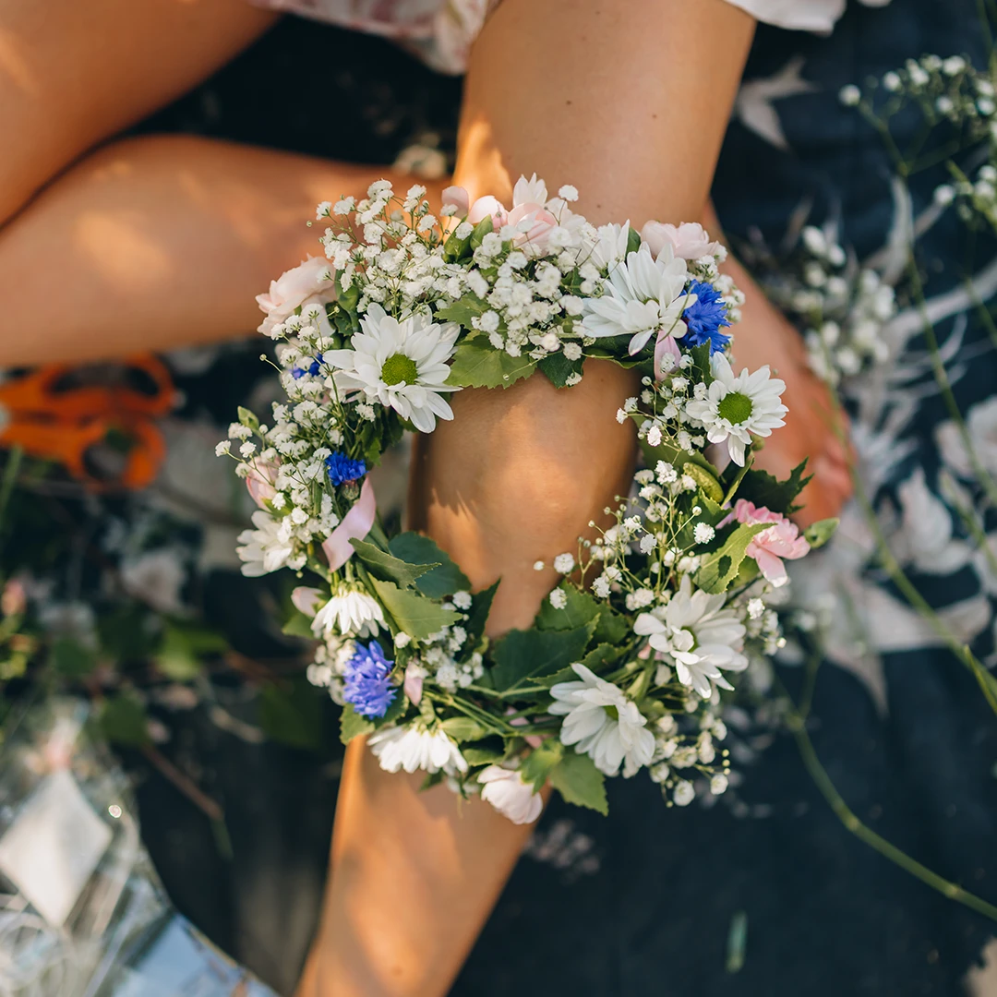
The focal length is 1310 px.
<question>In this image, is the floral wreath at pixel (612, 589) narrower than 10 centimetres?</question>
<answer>no</answer>
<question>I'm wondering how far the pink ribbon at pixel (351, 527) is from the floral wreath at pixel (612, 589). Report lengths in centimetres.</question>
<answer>about 11 centimetres</answer>
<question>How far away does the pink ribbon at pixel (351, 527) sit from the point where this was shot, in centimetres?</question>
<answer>about 51 centimetres</answer>
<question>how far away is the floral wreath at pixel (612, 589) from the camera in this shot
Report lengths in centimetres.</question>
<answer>about 53 centimetres</answer>
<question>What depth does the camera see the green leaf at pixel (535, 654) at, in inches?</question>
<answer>about 21 inches</answer>
